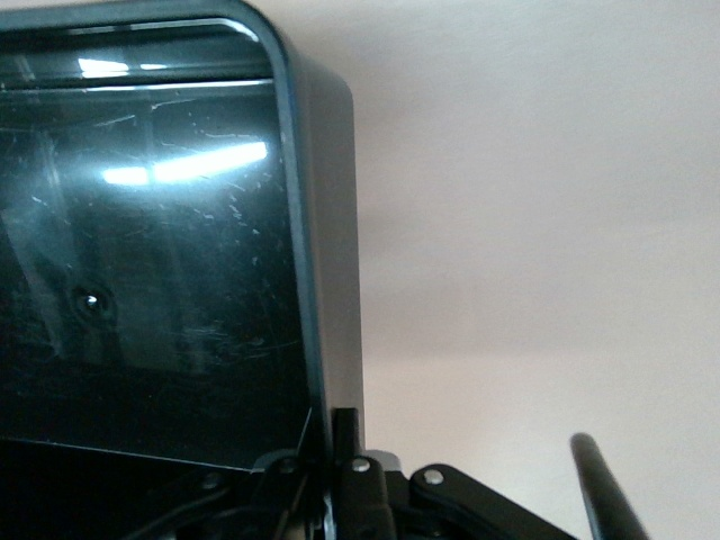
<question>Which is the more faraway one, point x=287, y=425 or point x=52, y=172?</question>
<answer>Point x=287, y=425 is the farther one.</answer>
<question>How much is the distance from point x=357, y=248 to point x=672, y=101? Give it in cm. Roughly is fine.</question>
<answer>That's roughly 24cm.</answer>
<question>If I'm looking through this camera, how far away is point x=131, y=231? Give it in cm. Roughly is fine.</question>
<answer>Around 22cm.</answer>
